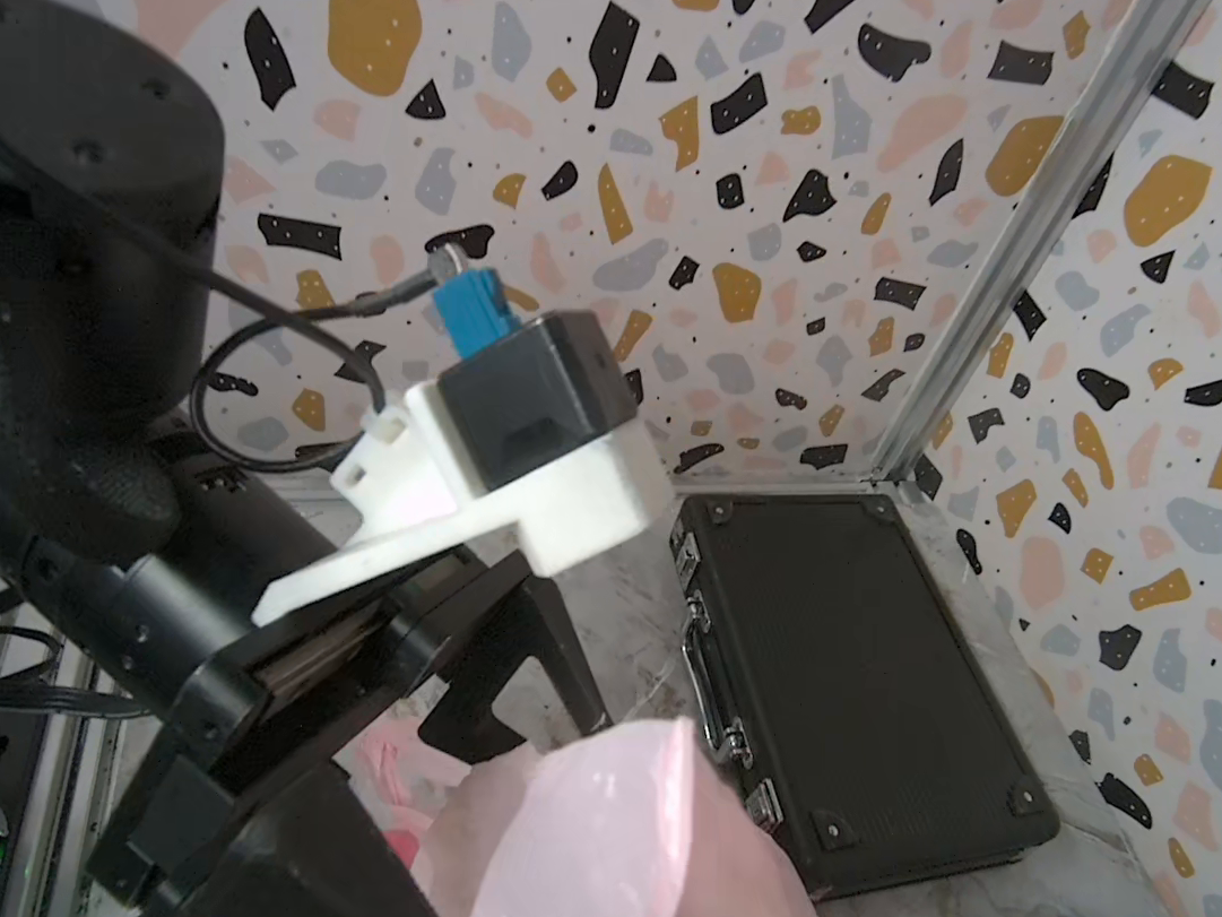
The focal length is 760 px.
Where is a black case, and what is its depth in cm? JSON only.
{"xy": [854, 690], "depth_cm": 54.4}
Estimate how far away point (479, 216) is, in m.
0.555
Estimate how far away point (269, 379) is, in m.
0.601
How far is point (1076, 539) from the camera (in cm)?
65.4
